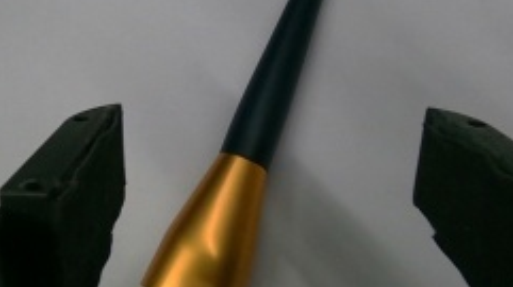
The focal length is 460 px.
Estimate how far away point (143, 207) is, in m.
0.162
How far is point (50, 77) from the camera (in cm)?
18.7
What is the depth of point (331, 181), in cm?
15.4
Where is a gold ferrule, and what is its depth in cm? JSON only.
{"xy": [199, 271], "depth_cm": 13.0}
